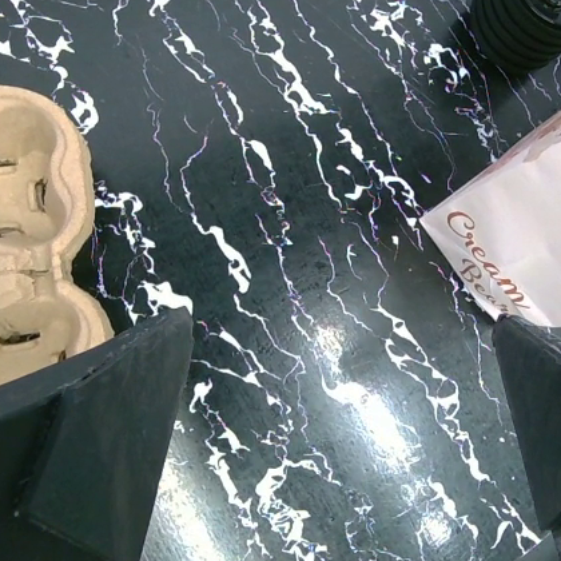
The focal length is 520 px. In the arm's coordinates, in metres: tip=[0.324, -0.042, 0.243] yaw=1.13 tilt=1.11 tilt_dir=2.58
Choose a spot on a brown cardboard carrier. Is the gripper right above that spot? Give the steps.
Brown cardboard carrier: pixel (8, 184)
Spot straight below the gripper: (266, 359)
Error right in the image ≈ -0.166 m
Error up in the image ≈ 0.100 m
Image right, in the arm's axes = (cos(yaw), sin(yaw)) = (cos(1.13), sin(1.13)) = (0.427, 0.904)
Image up, in the arm's axes = (-sin(yaw), cos(yaw)) = (-0.904, 0.427)
Move = error right * image right + error up * image up = -0.166 * (0.427, 0.904) + 0.100 * (-0.904, 0.427) = (-0.161, -0.107) m
Goal = tip + move = (0.324, -0.042) + (-0.161, -0.107) = (0.163, -0.149) m
Distance to move = sqrt((-0.161)^2 + (-0.107)^2) = 0.193 m
Lined up (within 0.02 m)? 0.193 >= 0.02, so no
